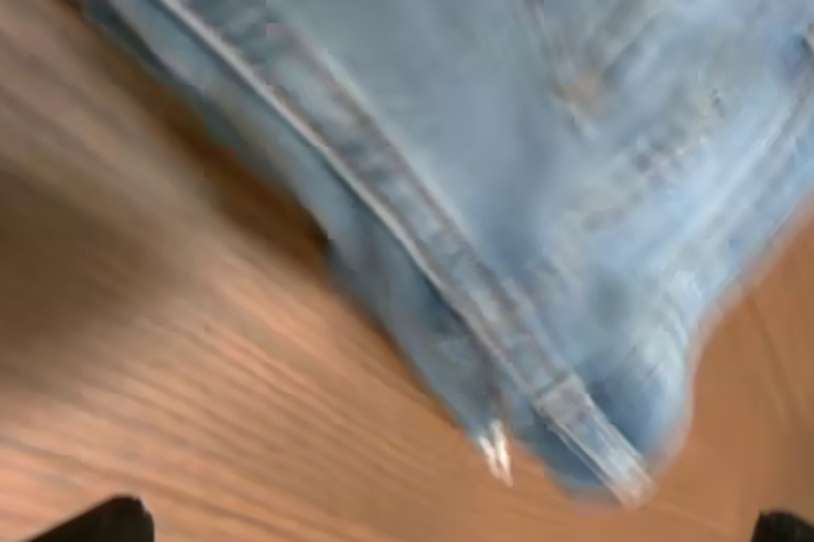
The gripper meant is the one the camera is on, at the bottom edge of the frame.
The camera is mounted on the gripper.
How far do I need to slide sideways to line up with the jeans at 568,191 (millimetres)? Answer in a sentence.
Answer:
I need to move sideways to line up with the jeans at 568,191, and the move is 27 mm to the right.
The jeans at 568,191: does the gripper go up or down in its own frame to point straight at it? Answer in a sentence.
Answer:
To aim directly at the jeans at 568,191, the end effector must shift, in its own frame, up.
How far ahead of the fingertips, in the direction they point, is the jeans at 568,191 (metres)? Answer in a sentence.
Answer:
The approach depth from the fingertips to the jeans at 568,191 is about 0.072 m.
